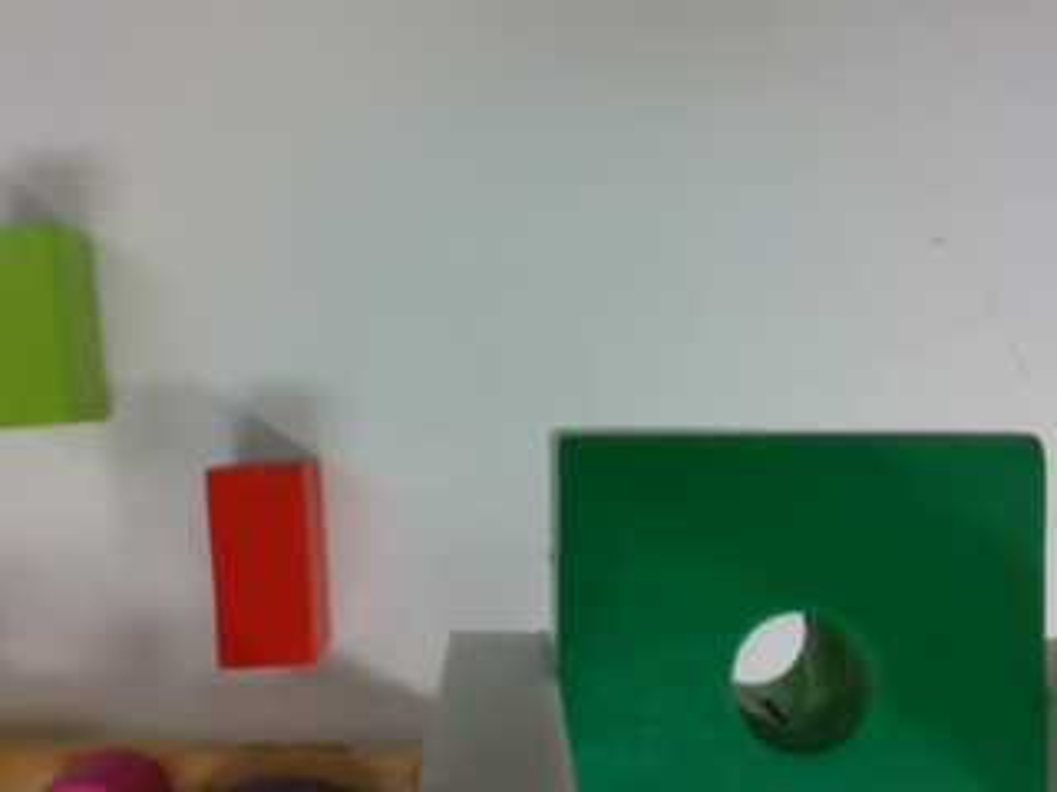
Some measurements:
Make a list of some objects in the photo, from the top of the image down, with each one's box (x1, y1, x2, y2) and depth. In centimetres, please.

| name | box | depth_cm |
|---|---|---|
| lime green block | [0, 224, 109, 429] | 29.6 |
| red rectangular block | [205, 459, 330, 670] | 29.9 |
| wooden tray | [0, 739, 423, 792] | 31.1 |

